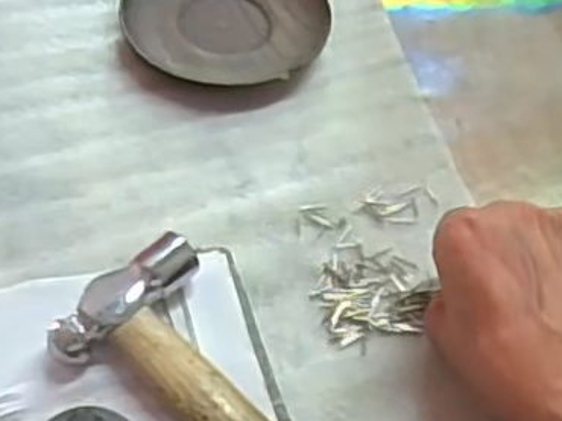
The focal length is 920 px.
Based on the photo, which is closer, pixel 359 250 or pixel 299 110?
pixel 359 250

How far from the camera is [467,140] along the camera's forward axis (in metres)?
0.501

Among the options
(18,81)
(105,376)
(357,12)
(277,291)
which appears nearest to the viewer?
(105,376)

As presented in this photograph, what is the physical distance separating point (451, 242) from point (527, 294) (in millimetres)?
37

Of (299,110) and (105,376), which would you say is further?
(299,110)

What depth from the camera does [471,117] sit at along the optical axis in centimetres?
51.3

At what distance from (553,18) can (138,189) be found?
0.276 metres

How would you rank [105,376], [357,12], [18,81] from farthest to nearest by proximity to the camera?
[357,12] > [18,81] > [105,376]

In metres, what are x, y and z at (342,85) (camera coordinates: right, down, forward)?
(0.033, -0.068, 0.509)

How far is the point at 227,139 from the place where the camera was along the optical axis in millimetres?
477

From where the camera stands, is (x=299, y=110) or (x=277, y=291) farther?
(x=299, y=110)

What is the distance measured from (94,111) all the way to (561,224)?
240mm

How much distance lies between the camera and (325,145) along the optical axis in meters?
0.481

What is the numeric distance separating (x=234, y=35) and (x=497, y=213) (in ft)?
0.708

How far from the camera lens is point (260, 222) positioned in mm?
444

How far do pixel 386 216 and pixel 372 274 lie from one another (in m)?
0.036

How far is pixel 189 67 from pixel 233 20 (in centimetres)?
4.4

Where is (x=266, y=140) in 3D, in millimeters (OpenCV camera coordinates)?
(-8, -36, 480)

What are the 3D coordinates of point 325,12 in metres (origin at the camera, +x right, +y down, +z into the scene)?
(0.025, -0.112, 0.529)

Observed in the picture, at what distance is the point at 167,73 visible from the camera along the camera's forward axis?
499 mm

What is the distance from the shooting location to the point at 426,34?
0.544 m

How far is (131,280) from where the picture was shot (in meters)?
0.328

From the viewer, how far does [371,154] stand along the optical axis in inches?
18.82
